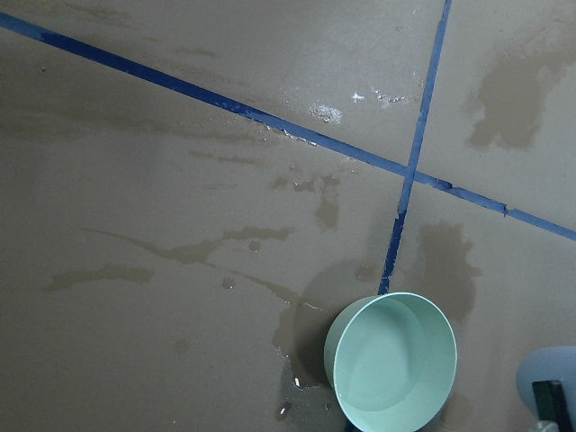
- Tell me the distance from the viewpoint to pixel 409,118. No need to be exact. Tell me briefly.
- The picture puts pixel 409,118 at a depth of 0.40 meters.
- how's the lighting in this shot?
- pretty dim and a bit uneven
- Of pixel 443,20 and pixel 203,115, which lies nearer to the camera? Answer in a sentence.
- Of pixel 443,20 and pixel 203,115, the shallower in depth is pixel 203,115.
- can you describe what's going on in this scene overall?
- a pale green round container sits near the bottom of a dull brownish-grey surface crossed by blue lines. there are wet patches and droplets scattered around it, and part of a light bluish-grey object with something dark next to it shows at the right edge.
- depth of the point at 392,359
No need to be exact. Answer in a sentence.
- The estimated depth of the point at 392,359 from the camera is 0.38 meters.
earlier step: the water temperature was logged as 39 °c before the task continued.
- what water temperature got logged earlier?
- it was logged as 39 °c.
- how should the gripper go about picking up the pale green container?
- grip it gently by the rim or sides and keep it steady in case there's any liquid left inside.
- Could you work out the distance between pixel 561,318 and pixel 17,110? No need to be exact. Tell me briefly.
- Straight-line distance, pixel 561,318 to pixel 17,110: 0.56 meters.
